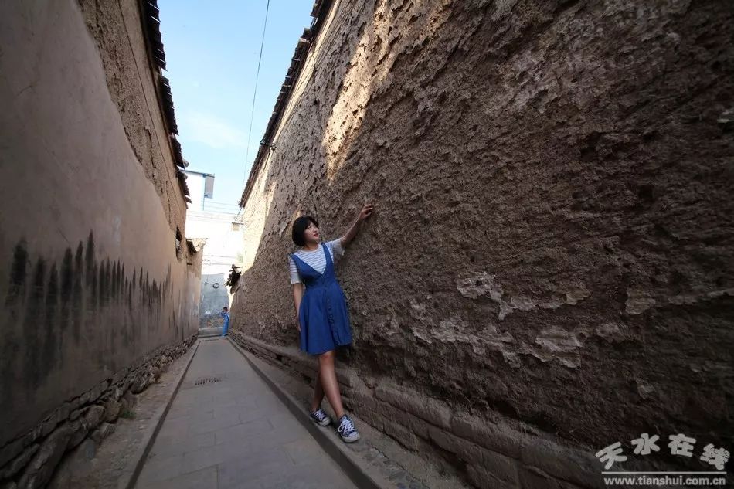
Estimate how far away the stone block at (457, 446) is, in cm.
155.7
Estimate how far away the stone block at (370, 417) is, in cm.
220.3
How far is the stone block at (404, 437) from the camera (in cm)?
191.7
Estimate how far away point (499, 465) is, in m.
1.349
